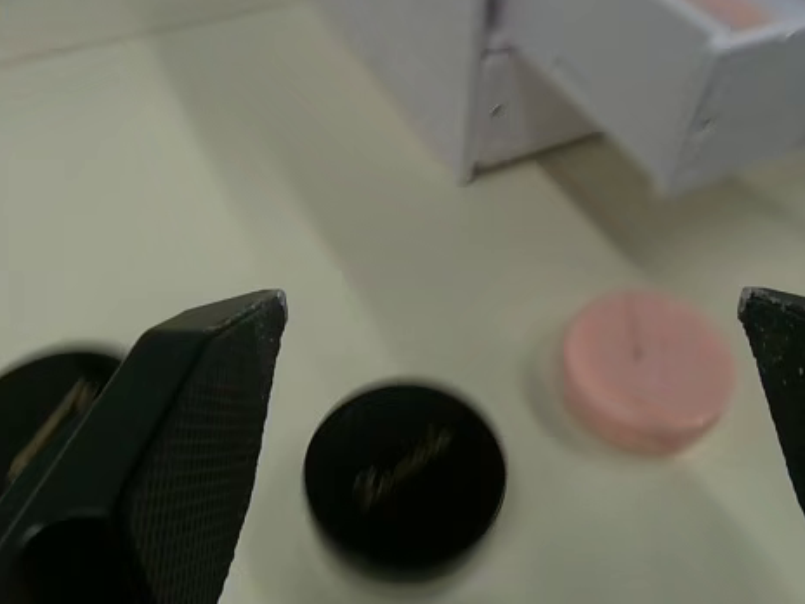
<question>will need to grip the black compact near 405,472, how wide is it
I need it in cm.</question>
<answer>5.4</answer>
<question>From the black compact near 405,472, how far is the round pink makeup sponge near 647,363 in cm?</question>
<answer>8.6</answer>
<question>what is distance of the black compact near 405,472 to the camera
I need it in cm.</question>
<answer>18.2</answer>
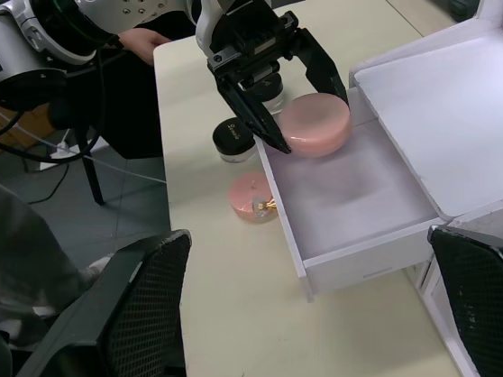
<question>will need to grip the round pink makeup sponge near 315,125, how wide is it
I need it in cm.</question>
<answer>4.9</answer>
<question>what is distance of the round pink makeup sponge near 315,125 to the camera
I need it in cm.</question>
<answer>25.3</answer>
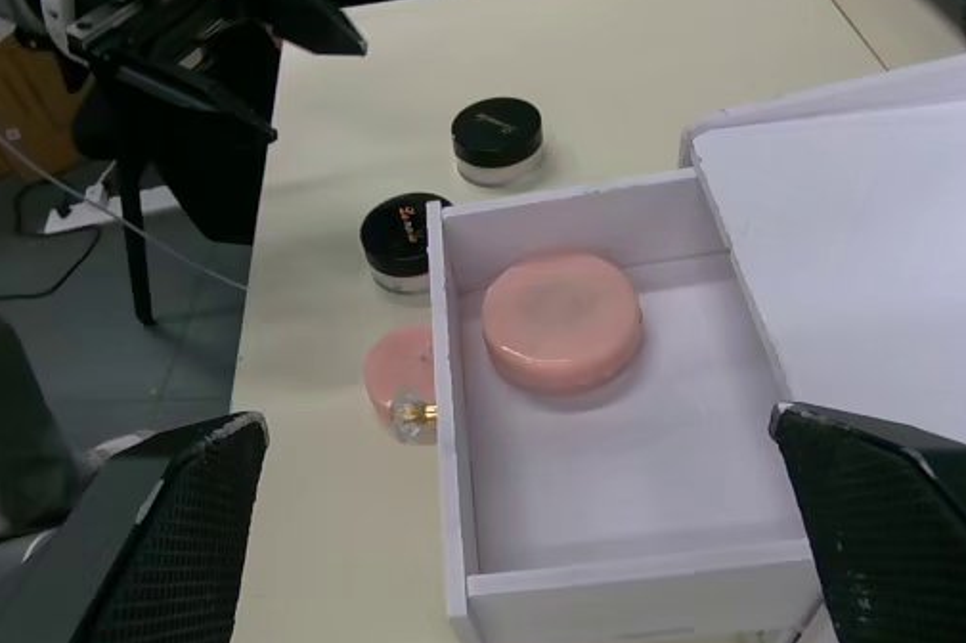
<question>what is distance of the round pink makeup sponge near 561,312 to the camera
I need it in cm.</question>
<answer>25.4</answer>
